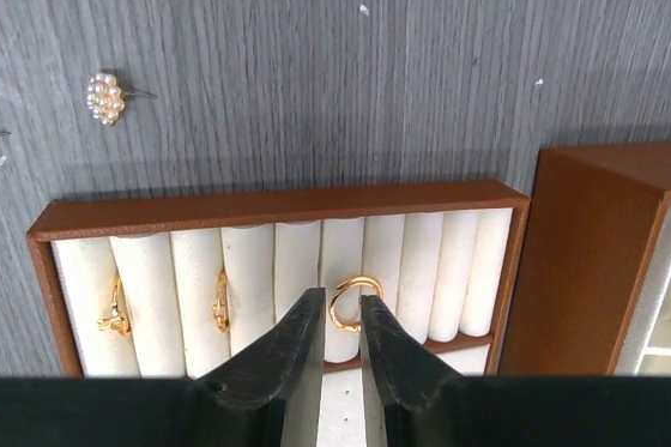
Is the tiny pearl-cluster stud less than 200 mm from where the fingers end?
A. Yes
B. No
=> A. Yes
